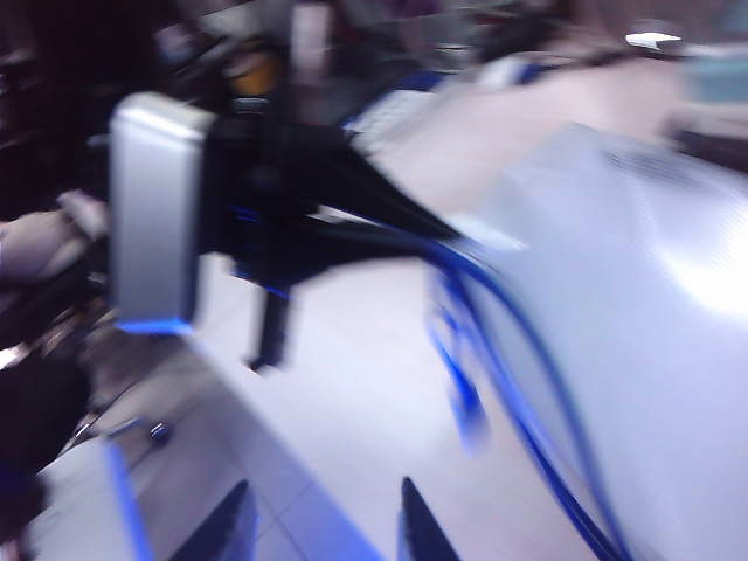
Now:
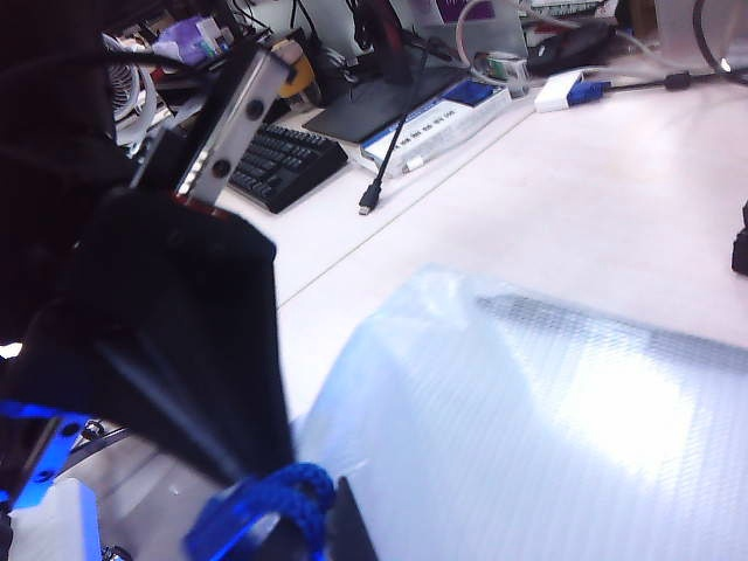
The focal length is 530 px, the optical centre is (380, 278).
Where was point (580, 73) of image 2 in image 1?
[518, 56]
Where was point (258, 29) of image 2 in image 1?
[214, 37]
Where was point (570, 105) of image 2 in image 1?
[512, 83]
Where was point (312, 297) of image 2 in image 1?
hidden
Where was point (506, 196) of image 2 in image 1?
[459, 167]
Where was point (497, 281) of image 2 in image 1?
hidden
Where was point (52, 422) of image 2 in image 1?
moved
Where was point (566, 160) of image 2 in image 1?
[508, 132]
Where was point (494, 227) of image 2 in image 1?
[450, 193]
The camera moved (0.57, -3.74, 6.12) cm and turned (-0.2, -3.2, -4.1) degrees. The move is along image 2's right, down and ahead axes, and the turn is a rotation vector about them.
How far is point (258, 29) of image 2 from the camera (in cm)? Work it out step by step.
Same point in image 1: (214, 37)
Lens distortion: small
Corrected for the turn = (214, 37) rotated by (0.2, 3.2, 4.1) degrees = (263, 28)
Disparity in x = 263 - 258 = 5 px, too small to triangulate
Estimated depth ≈ 118.3 cm
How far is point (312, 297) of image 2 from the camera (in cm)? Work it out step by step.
Same point in image 1: hidden, so can't triangulate
Estimated depth ≈ 53.1 cm
